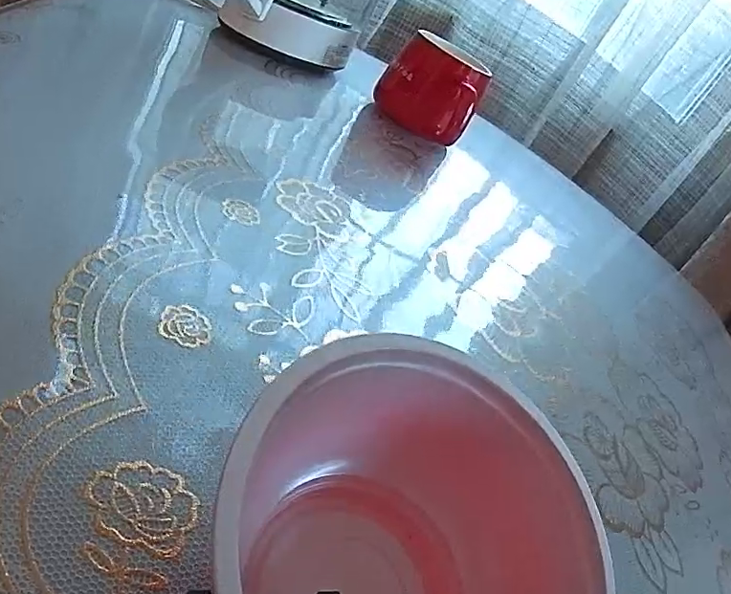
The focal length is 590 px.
Need the farther of pixel (693, 180) and pixel (352, 199) from the camera. The farther one is pixel (693, 180).
quick q: pixel (53, 316) farther from cam than pixel (117, 105)? nope
Is pixel (1, 5) at less than 0.37 metres from the camera? nope
Check: pixel (622, 58) nearer than 0.6 metres to camera? nope
Between pixel (622, 58) and pixel (352, 199), what's the distance? In m, please. Roughly is fine. Looks like 0.85 metres.
